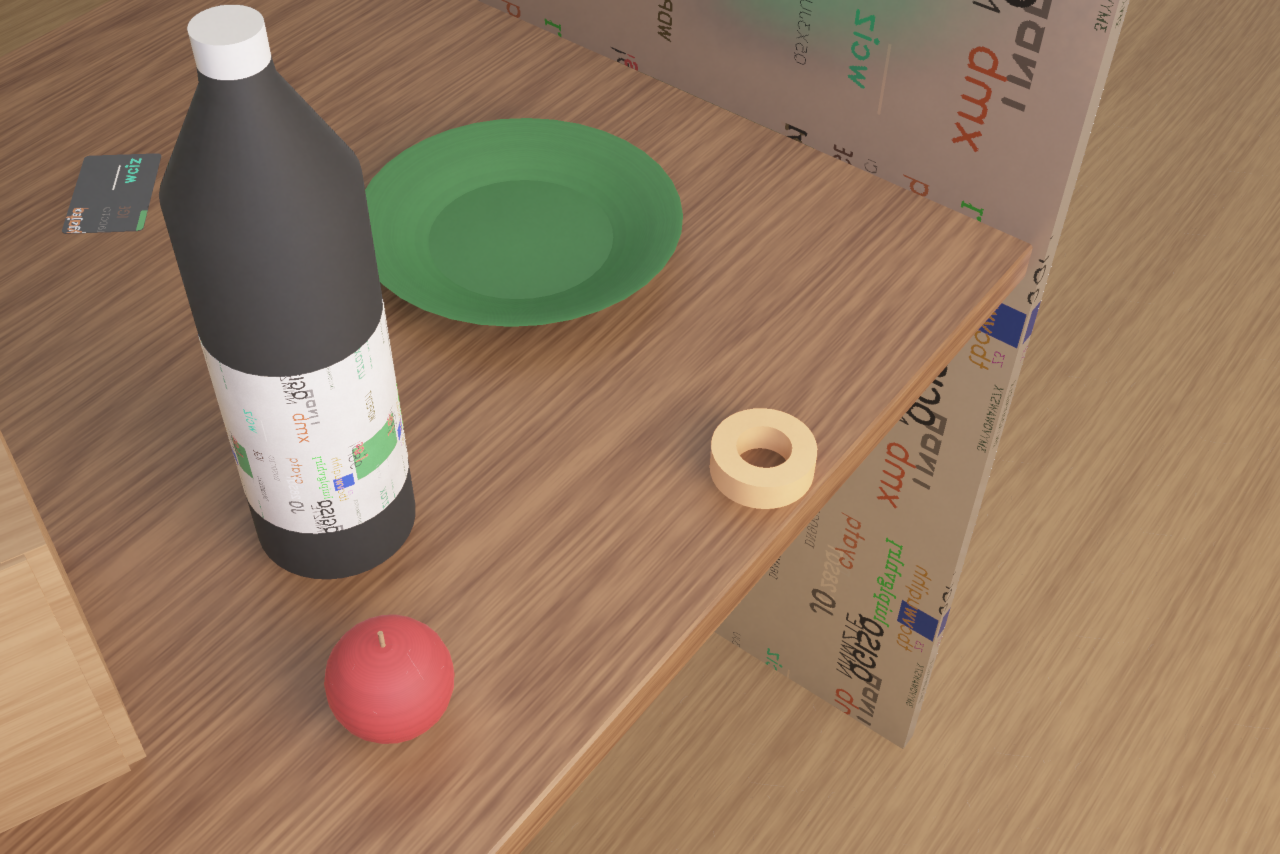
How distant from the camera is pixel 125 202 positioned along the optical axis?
98.6cm

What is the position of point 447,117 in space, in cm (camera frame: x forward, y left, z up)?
(105.9, 14.3, 22.9)

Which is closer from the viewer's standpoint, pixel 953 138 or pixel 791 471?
pixel 791 471

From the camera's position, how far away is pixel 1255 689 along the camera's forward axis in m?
1.499

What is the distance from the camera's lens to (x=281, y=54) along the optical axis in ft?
3.651

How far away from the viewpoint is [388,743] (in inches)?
27.05

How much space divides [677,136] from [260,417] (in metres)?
0.471

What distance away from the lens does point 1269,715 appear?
1.478 meters

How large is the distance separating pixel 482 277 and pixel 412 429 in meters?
0.135

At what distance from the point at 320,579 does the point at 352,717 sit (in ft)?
0.391

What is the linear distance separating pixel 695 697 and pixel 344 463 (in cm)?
84.2

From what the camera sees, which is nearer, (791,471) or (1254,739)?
(791,471)

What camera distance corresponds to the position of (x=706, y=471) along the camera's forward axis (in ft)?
2.714

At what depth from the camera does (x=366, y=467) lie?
0.723 metres

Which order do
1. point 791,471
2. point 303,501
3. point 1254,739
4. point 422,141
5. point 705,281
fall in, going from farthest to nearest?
1. point 1254,739
2. point 422,141
3. point 705,281
4. point 791,471
5. point 303,501

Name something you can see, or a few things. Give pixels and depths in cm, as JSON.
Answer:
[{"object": "card", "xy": [112, 193], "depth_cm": 99.2}]

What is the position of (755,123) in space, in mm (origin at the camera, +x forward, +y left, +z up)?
(1059, -86, 225)

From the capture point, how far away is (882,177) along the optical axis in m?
1.015
